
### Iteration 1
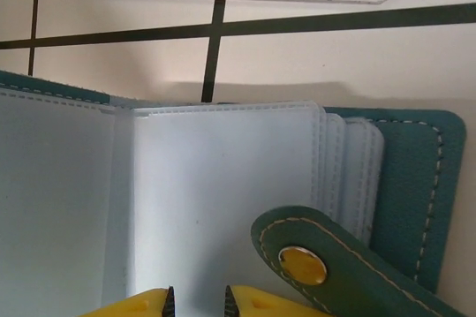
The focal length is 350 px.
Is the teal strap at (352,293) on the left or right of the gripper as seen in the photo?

right

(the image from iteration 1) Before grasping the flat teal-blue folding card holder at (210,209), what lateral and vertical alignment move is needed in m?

right by 0.003 / up by 0.022


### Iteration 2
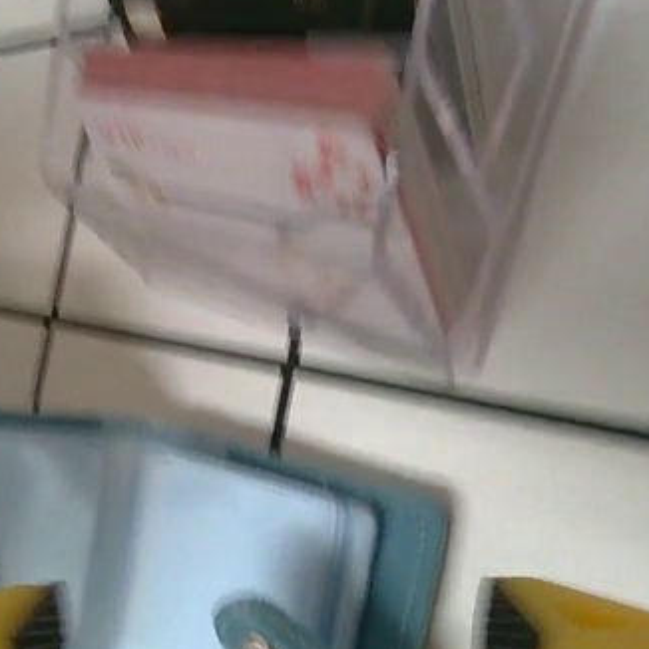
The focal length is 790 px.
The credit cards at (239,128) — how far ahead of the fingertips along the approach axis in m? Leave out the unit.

0.082

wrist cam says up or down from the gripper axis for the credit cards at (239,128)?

up


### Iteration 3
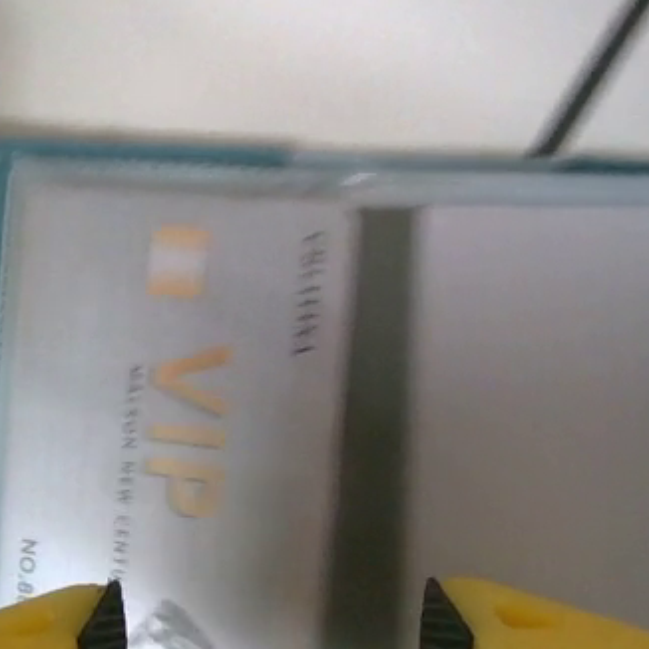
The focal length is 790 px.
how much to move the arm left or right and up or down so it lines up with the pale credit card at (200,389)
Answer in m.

left by 0.012 / up by 0.005

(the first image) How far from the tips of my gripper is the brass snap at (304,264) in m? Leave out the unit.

0.037

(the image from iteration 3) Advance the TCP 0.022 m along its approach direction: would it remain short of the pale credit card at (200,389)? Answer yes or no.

yes

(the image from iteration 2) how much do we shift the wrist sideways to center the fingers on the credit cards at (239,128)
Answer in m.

left by 0.005

